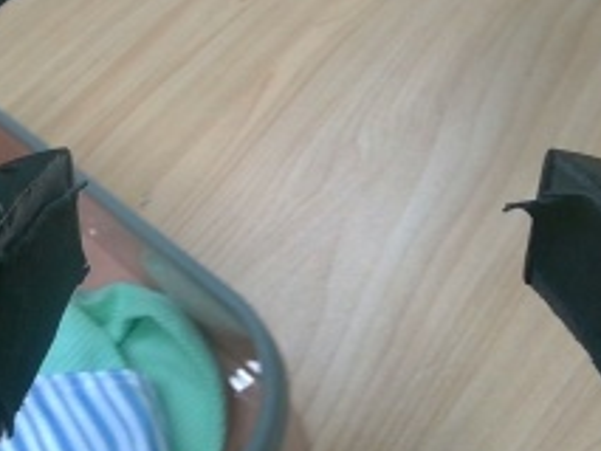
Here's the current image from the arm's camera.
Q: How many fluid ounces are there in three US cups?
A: There are 24 US fluid ounces in three US cups.
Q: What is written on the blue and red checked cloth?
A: The cloth is striped blue and white, not checked in blue and red, and no writing is visible.
Q: Judging from the image, how far is the bin located at (227, 291) from the point at (15, 133) (cm)?
A: 12.7 cm
Q: Which is nearer to the camera, would you say: the point at (94, 342) or the bin located at (227, 291)?
A: The bin located at (227, 291)
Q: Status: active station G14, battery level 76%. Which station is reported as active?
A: The active station is G14.
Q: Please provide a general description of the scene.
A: Two dark gripper fingers extend from the left and right edges above a light wood-grain surface. At the lower left, a container with a grey rim holds soft, fabric-like items. Most of the remaining surface is bare.
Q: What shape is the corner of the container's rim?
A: The corner of the container's rim is rounded.
Q: What is the Euclidean distance between the point at (486, 184) and the point at (94, 342) (cm)?
A: 18.8 cm
